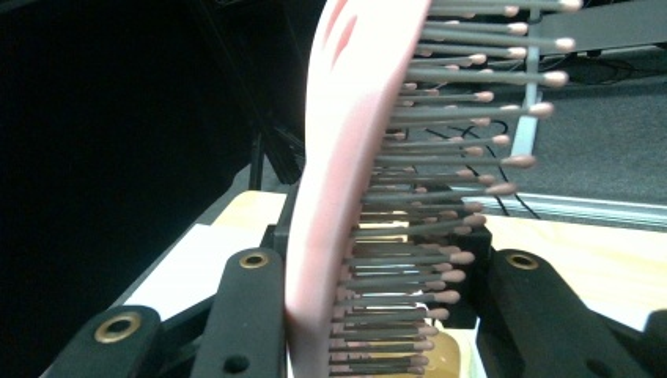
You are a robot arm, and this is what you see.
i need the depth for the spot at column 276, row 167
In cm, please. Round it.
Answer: 153cm
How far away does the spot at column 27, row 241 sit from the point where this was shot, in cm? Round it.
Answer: 80cm
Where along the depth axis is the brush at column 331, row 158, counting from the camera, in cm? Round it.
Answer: 5cm
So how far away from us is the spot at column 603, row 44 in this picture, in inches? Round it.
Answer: 49in
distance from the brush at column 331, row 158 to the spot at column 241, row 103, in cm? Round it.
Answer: 139cm
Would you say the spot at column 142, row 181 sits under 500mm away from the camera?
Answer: no
